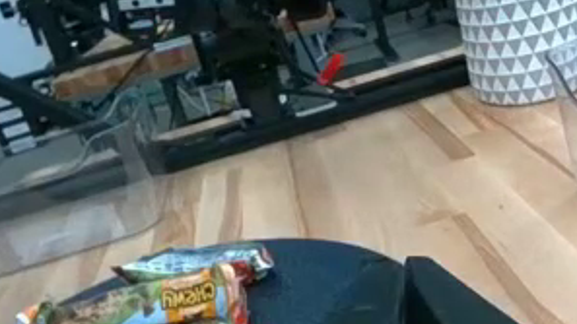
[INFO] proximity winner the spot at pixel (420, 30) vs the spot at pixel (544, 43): The spot at pixel (544, 43).
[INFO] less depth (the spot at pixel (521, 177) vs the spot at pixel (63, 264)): The spot at pixel (521, 177).
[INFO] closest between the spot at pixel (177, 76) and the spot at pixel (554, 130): The spot at pixel (554, 130).
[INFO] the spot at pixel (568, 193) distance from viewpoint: 45.6 cm.
